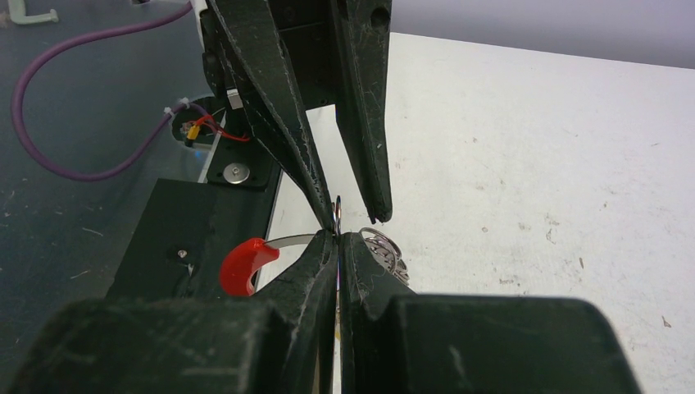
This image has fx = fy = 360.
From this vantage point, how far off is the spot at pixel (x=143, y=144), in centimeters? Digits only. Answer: 42.9
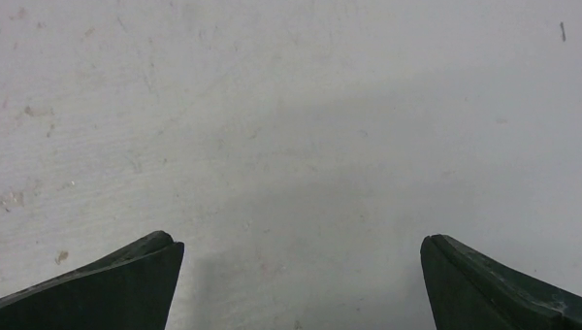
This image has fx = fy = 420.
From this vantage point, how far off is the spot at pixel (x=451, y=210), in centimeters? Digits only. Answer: 20.2
